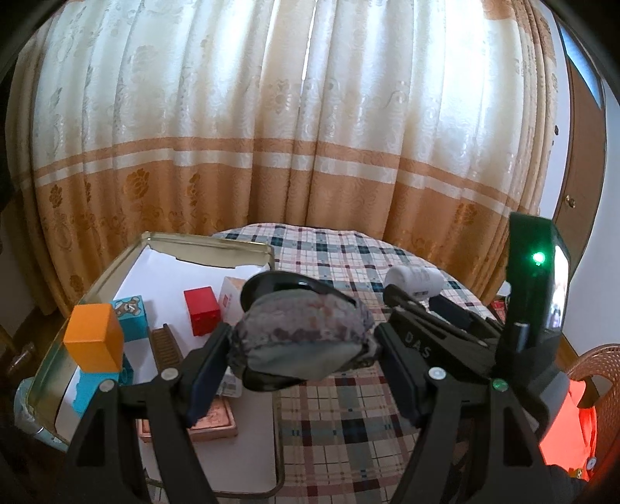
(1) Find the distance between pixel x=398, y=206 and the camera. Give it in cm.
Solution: 54.3 centimetres
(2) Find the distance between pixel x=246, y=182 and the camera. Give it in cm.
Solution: 49.1 centimetres
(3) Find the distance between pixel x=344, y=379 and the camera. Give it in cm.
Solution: 21.3 centimetres
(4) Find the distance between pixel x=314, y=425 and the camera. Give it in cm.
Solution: 16.9 centimetres
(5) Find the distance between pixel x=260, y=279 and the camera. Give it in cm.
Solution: 9.1 centimetres
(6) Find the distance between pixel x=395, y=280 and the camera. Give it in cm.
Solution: 19.8 centimetres
